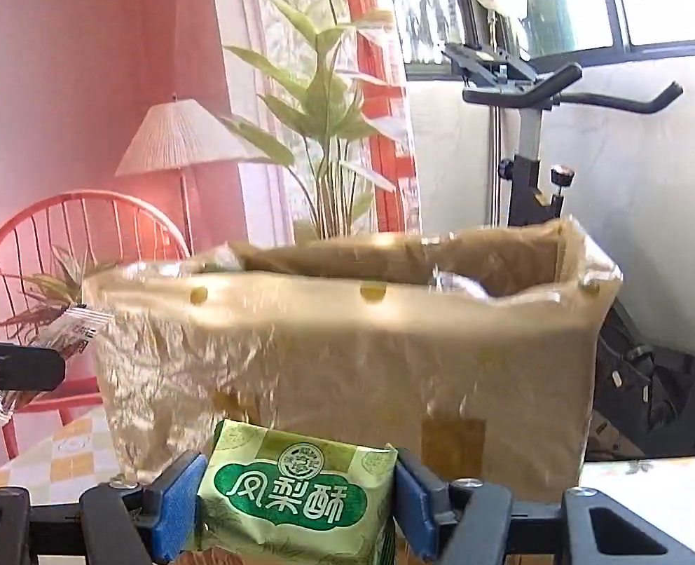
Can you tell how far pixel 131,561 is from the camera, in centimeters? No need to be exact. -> Approximately 6 cm.
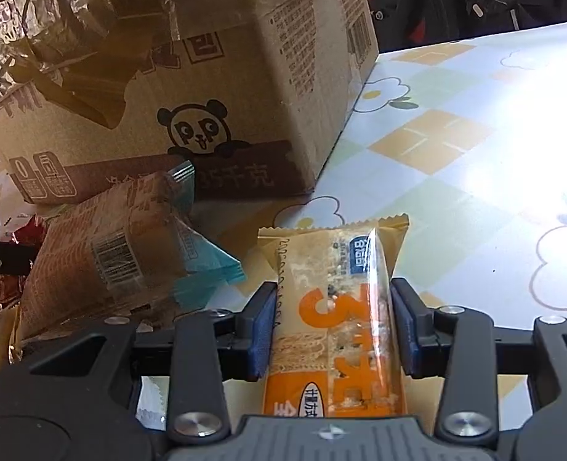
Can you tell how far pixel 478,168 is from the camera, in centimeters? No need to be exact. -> Approximately 22 cm.
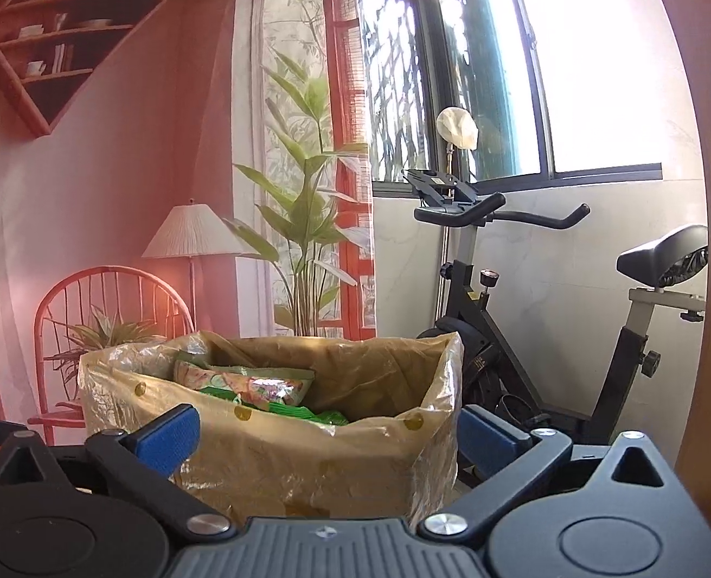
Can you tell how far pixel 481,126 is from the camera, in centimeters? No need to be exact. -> Approximately 161 cm.
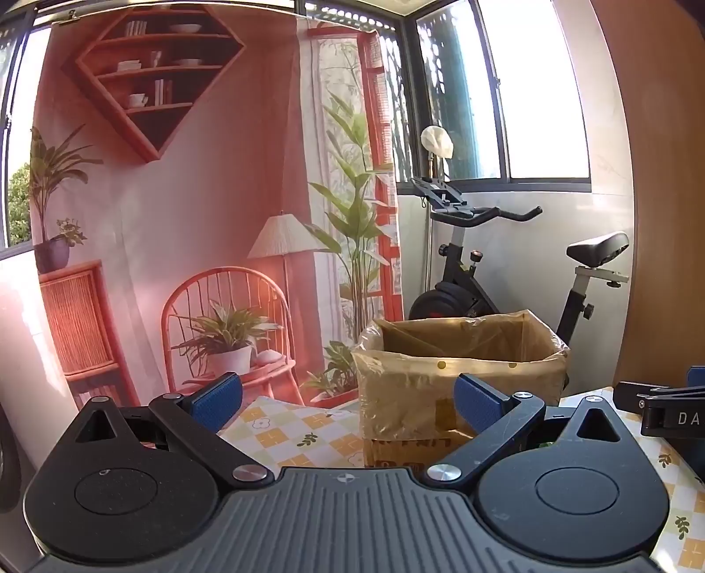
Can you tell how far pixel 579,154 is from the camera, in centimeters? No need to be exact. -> Approximately 108 cm.
